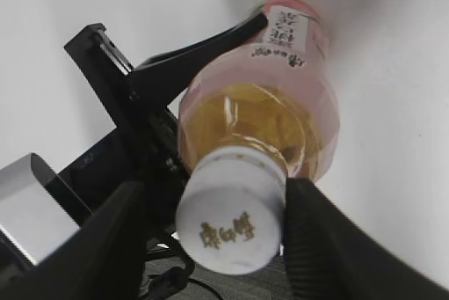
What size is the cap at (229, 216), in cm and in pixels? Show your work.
Actual span ≈ 3.4 cm
Endpoints: (223, 272), (237, 146)
Span in the image = √((237 - 223)² + (272 - 146)²) = 127 px
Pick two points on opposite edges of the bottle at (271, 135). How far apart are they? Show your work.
Actual span ≈ 5.9 cm
Endpoints: (178, 133), (336, 138)
Span in the image = √((336 - 178)² + (138 - 133)²) = 158 px
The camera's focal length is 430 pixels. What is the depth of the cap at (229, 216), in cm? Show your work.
Depth = focal length × actual span / span in the image = 430 × 3.4 / 127 = 11.5 cm
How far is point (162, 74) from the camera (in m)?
0.214
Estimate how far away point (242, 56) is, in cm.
16.2
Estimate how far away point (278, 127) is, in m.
0.142
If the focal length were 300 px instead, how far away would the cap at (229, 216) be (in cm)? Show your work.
Depth = focal length × actual span / span in the image = 300 × 3.4 / 127 = 8.0 cm
